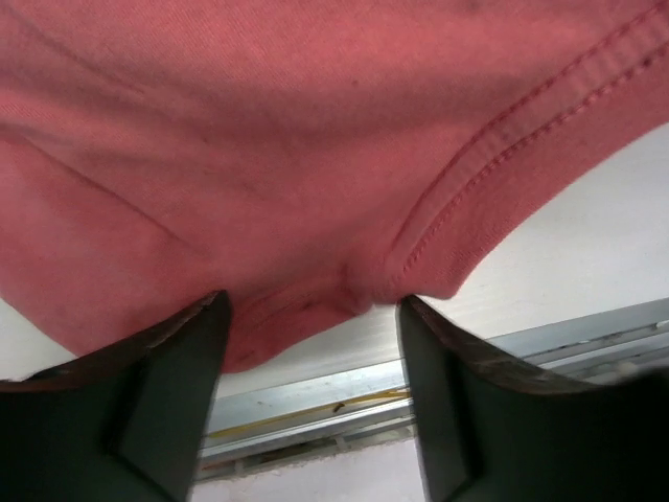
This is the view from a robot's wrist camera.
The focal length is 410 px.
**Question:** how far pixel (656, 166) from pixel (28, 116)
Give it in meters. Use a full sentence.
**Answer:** The distance separating pixel (656, 166) and pixel (28, 116) is roughly 0.245m.

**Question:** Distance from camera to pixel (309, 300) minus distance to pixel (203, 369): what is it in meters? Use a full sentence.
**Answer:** The range offset of pixel (309, 300) beyond pixel (203, 369) is 0.035m.

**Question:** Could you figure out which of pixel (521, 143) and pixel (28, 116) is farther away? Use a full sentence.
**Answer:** Of pixel (521, 143) and pixel (28, 116), the one sitting further away is pixel (521, 143).

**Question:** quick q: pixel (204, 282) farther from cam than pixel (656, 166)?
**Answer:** no

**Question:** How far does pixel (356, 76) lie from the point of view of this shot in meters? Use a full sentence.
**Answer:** From the viewpoint of this photo, pixel (356, 76) is 0.114m away.

